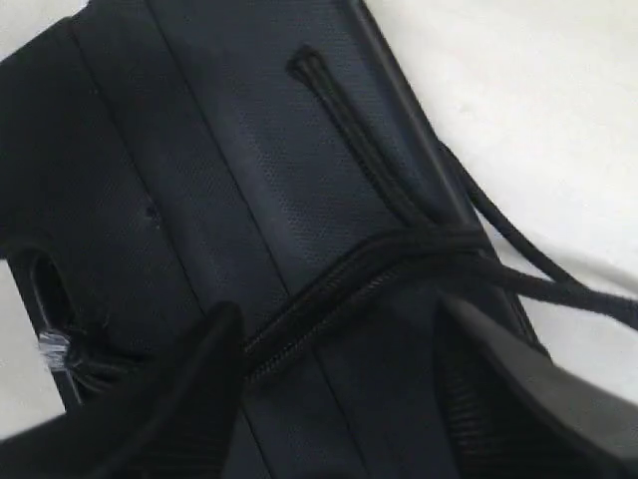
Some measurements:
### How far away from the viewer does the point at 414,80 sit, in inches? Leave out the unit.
9.4

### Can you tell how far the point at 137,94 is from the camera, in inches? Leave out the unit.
8.1

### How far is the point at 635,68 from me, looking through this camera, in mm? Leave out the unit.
214

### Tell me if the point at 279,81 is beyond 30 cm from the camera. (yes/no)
no

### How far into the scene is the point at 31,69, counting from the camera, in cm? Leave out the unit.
22.0

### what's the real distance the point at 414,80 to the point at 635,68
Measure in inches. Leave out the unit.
3.7

